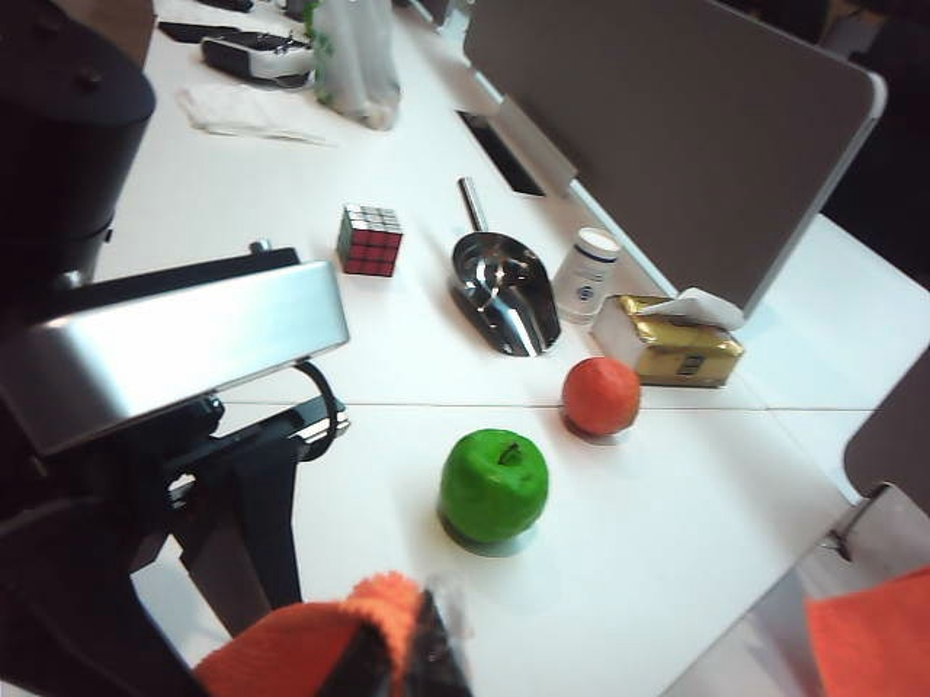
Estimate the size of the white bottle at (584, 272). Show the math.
Physical size ~ 11.6 cm
Edge pixels: (568, 320), (599, 228)
Size in the image = sqrt((599 - 568)**2 + (320 - 228)**2) = 97 px
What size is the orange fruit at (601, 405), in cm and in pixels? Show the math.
Physical size ~ 7.1 cm
Edge pixels: (601, 357), (601, 434)
Size in the image = 434 - 357 = 77 px
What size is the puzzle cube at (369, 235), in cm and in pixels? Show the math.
Physical size ~ 7.5 cm
Edge pixels: (365, 274), (373, 207)
Size in the image = sqrt((373 - 365)**2 + (274 - 207)**2) = 67 px
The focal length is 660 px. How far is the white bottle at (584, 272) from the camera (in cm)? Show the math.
Distance = focal length * physical size / size in the image = 660 * 11.6 / 97 = 78.9 cm
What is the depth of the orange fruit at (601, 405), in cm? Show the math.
Distance = focal length * physical size / size in the image = 660 * 7.1 / 77 = 60.9 cm
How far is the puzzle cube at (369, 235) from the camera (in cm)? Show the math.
Distance = focal length * physical size / size in the image = 660 * 7.5 / 67 = 73.9 cm
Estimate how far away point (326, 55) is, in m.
1.116
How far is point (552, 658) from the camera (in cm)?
43.7
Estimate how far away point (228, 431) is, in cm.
50.7
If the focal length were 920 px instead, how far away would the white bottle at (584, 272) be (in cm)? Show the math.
Distance = focal length * physical size / size in the image = 920 * 11.6 / 97 = 110.0 cm
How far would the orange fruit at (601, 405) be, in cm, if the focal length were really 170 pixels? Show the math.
Distance = focal length * physical size / size in the image = 170 * 7.1 / 77 = 15.7 cm
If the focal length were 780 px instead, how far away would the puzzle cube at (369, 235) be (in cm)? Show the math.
Distance = focal length * physical size / size in the image = 780 * 7.5 / 67 = 87.3 cm
